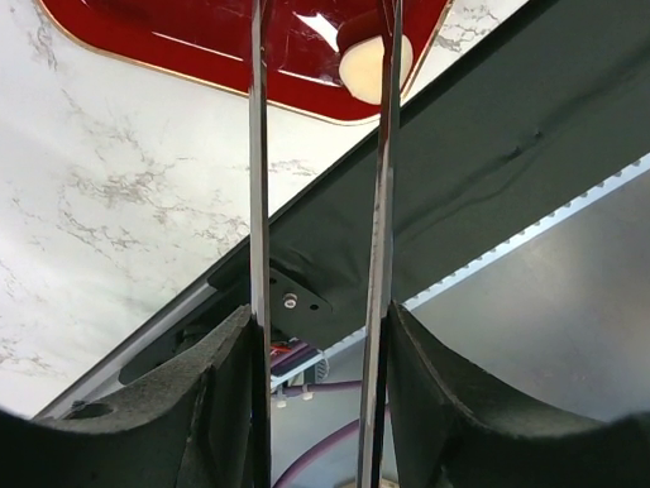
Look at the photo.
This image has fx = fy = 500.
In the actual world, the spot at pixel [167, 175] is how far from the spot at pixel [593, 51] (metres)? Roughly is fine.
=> Straight-line distance, the spot at pixel [167, 175] to the spot at pixel [593, 51]: 0.24 metres.
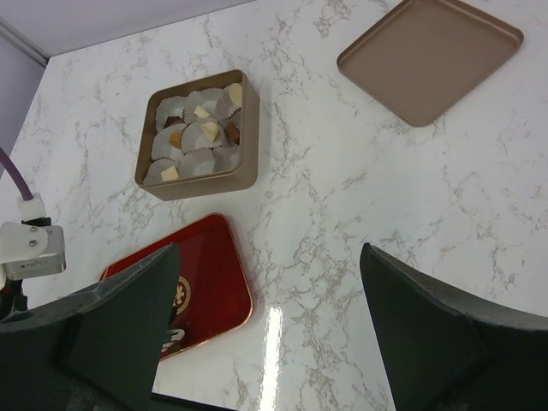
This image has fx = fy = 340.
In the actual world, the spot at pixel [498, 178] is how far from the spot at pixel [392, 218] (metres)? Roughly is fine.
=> Straight-line distance, the spot at pixel [498, 178] to the spot at pixel [392, 218]: 0.13 metres.
